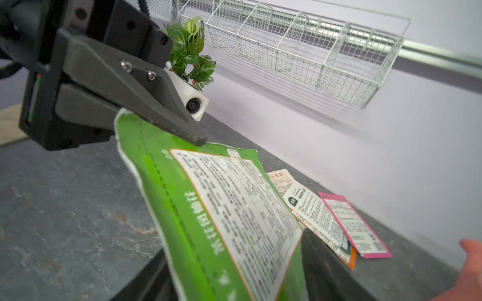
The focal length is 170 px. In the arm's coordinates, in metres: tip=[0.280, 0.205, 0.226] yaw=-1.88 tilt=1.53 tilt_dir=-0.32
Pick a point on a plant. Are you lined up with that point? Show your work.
Plant: pixel (186, 36)
Spot straight below the gripper: (243, 242)
Offset right in the picture ≈ -0.135 m
Offset up in the picture ≈ 0.326 m
Picture right, in the arm's axes = (cos(yaw), sin(yaw)) = (cos(-1.88), sin(-1.88)) = (-0.304, -0.953)
Picture up, in the arm's axes = (-sin(yaw), cos(yaw)) = (0.953, -0.304)
Move = offset right × picture right + offset up × picture up = -0.135 × (-0.304, -0.953) + 0.326 × (0.953, -0.304) = (0.352, 0.030) m
Target = tip + move = (0.280, 0.205) + (0.352, 0.030) = (0.632, 0.235) m
Distance to move = √(0.352² + 0.030²) = 0.353 m
Lined up (within 0.02 m)? 0.353 ≥ 0.02, so no
